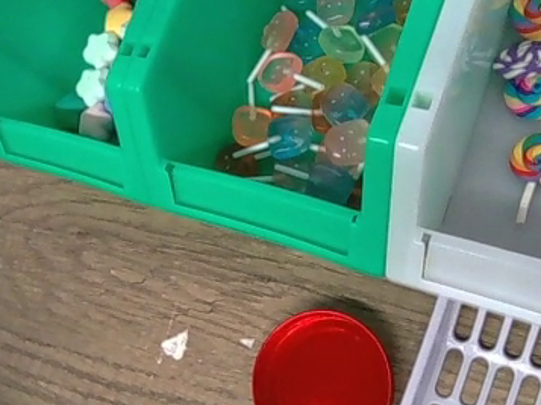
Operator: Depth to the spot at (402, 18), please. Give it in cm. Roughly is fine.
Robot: Approx. 29 centimetres
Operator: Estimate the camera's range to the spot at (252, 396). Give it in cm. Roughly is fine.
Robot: Approx. 28 centimetres
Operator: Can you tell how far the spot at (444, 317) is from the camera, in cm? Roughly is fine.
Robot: Approx. 24 centimetres
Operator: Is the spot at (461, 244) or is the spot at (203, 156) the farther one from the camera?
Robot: The spot at (203, 156)
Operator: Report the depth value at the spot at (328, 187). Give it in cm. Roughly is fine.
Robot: Approx. 28 centimetres
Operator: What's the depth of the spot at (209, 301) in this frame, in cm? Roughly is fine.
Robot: Approx. 30 centimetres
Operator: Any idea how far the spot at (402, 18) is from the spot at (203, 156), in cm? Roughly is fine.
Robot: Approx. 12 centimetres
